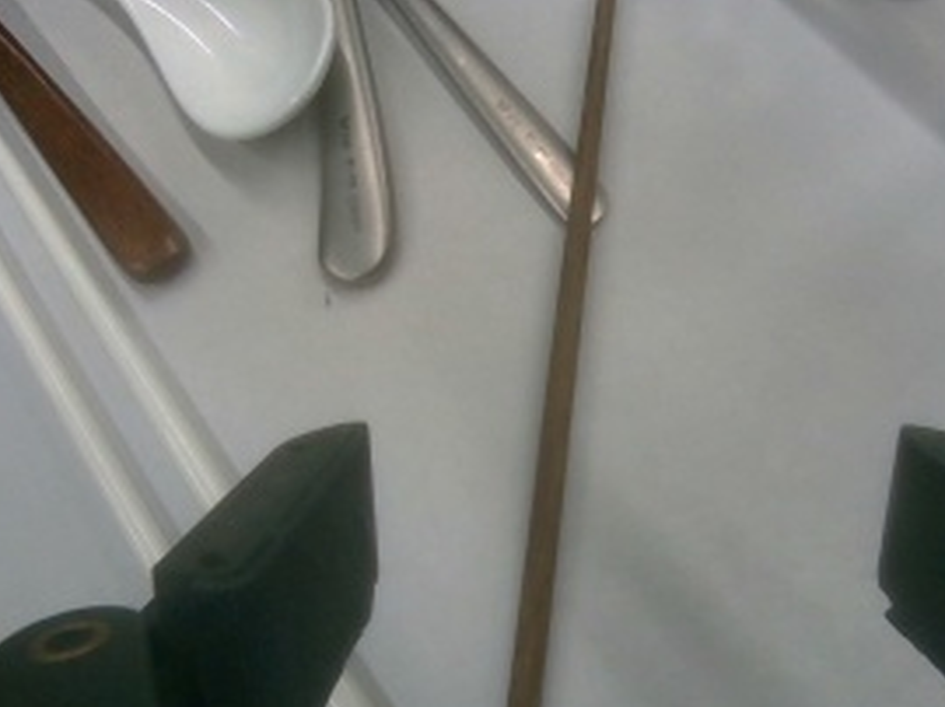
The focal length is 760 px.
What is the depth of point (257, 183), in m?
0.183
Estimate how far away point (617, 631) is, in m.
0.162
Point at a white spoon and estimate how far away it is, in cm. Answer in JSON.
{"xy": [236, 47], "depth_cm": 17.7}
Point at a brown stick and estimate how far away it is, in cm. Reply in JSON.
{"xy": [134, 229], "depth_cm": 17.3}
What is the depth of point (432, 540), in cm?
16.5
